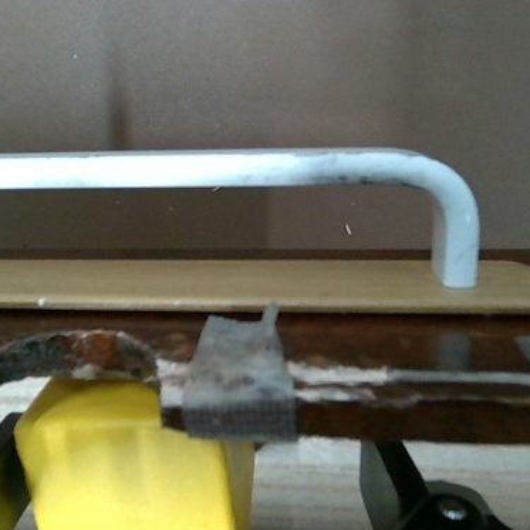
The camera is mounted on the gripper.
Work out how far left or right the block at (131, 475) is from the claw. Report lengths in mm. Estimate: 15 mm to the left.
